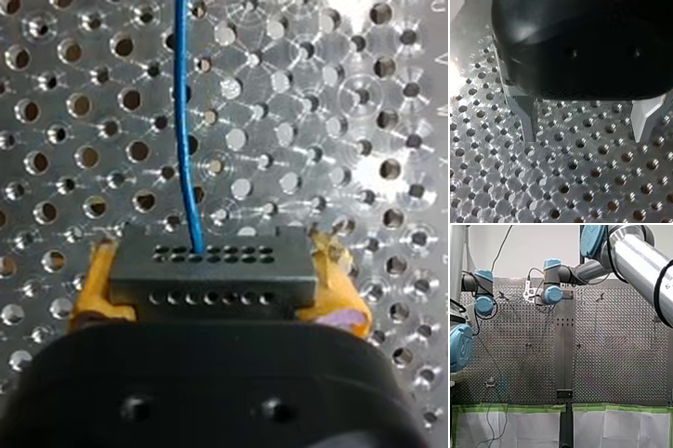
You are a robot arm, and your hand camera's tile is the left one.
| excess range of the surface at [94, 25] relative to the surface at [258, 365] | 0.138 metres. |
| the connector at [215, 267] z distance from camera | 0.117 metres. |
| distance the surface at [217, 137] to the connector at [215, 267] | 0.117 metres. |
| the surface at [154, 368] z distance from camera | 0.078 metres. |
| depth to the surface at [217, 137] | 0.226 metres. |
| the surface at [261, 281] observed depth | 0.114 metres. |
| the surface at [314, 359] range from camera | 0.079 metres. |
